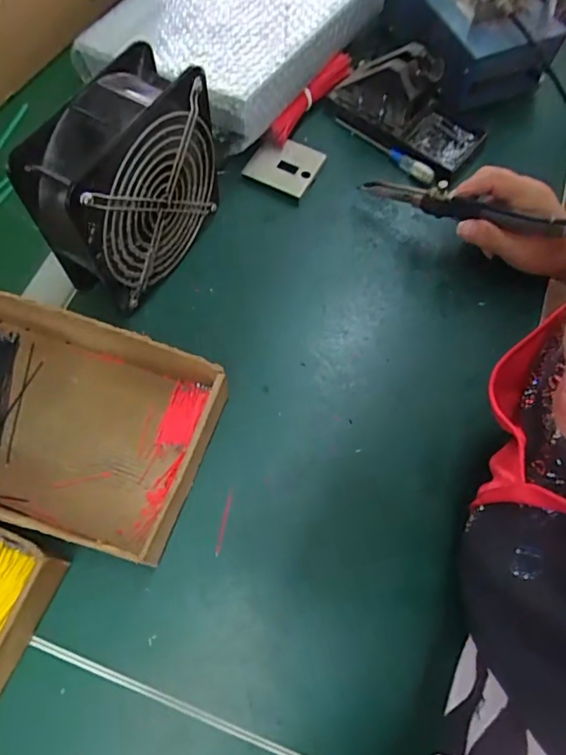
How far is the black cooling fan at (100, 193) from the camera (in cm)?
39.7
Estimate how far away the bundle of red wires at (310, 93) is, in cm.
51.7
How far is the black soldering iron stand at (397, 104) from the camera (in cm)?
49.9
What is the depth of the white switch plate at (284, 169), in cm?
50.3
